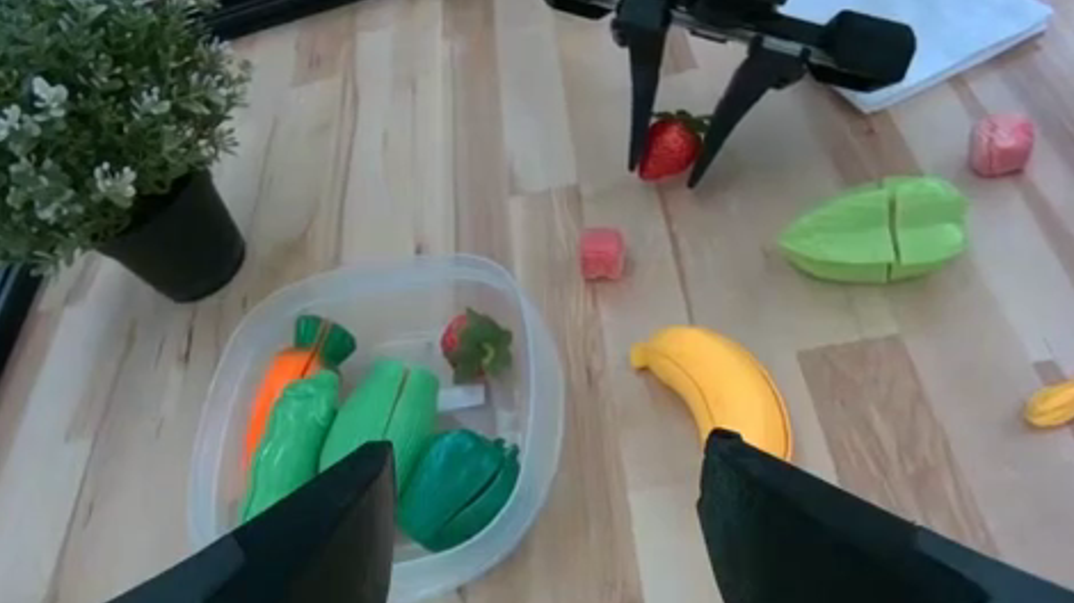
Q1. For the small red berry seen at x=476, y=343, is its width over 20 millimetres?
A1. Yes.

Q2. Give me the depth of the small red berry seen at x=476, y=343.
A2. 359 millimetres.

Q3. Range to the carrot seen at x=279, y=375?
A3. 367 millimetres.

